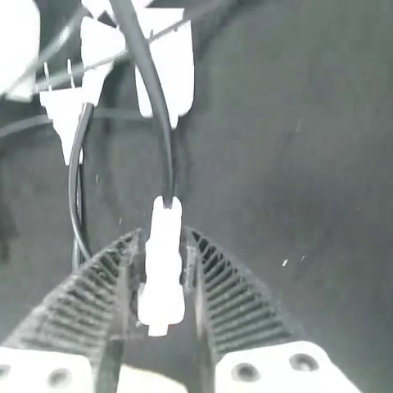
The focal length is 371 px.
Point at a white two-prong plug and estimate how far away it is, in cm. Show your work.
Location: (161, 274)
Edges: (145, 266), (182, 266)
Size in pixels = 182 − 145 = 37 px
Real size ≈ 1.2 cm
Depth = focal length × real size ÷ size in pixels = 371 × 1.2 ÷ 37 = 12.0 cm
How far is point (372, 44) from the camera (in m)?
0.221
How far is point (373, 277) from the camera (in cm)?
23.7
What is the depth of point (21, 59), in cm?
19.1
